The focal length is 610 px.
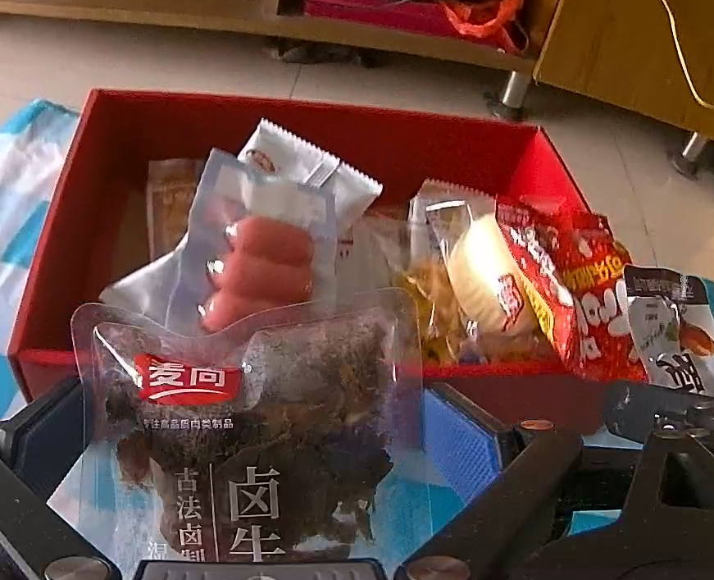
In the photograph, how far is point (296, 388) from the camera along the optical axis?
139 mm

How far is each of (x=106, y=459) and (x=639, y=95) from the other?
0.925m

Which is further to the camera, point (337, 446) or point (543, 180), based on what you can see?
point (543, 180)

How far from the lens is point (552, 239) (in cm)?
26.4

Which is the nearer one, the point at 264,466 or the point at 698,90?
the point at 264,466

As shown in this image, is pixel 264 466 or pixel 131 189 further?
pixel 131 189

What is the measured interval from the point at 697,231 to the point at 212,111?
34.97 inches

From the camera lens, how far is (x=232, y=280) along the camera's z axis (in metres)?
0.235

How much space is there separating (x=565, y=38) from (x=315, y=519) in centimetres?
83.6

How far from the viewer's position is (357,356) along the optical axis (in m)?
0.145

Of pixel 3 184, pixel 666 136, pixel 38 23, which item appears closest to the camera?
pixel 3 184

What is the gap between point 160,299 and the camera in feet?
0.778

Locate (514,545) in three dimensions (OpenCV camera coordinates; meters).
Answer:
(0.021, 0.033, 0.073)

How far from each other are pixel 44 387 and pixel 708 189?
45.17 inches

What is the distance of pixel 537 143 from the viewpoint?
377 millimetres

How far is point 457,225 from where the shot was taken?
0.299 meters

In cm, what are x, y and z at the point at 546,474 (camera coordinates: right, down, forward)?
(3.0, 2.9, 9.0)

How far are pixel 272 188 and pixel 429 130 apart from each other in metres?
0.147

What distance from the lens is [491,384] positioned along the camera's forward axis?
9.70 inches

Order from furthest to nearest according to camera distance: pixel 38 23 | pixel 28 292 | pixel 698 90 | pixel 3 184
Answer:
pixel 38 23
pixel 698 90
pixel 3 184
pixel 28 292

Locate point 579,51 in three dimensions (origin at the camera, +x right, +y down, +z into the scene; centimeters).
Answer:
(33.5, -33.6, 80.5)

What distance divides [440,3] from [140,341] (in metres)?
0.832

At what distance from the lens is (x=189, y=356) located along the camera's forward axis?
13.9 cm
